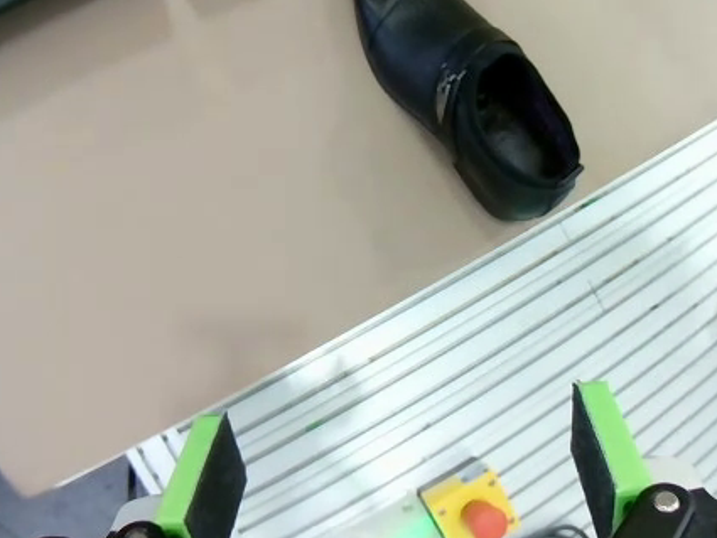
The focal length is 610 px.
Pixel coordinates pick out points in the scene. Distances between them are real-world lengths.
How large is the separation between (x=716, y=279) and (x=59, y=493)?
4.526 feet

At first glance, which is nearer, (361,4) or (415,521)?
(361,4)

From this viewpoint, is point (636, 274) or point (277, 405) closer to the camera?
point (277, 405)

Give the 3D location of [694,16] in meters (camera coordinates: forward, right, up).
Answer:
(0.562, 0.367, 0.276)

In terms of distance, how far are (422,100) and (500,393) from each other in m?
0.34

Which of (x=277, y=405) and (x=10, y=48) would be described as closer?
(x=10, y=48)

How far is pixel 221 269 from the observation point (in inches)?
18.54

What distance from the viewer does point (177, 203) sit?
1.538 ft

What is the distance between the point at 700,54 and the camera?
559 mm

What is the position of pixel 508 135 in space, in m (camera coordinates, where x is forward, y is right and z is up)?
(0.474, 0.120, 0.107)

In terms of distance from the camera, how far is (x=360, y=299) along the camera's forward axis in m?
0.48

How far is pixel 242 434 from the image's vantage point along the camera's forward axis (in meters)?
0.60

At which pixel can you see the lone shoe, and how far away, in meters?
[464,78], 0.422 meters

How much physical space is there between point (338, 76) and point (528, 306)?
0.33 m

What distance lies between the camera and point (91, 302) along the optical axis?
17.84 inches

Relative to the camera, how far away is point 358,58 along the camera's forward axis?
1.638ft

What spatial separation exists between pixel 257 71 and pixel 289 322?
20.7cm

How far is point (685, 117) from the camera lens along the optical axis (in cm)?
54.8
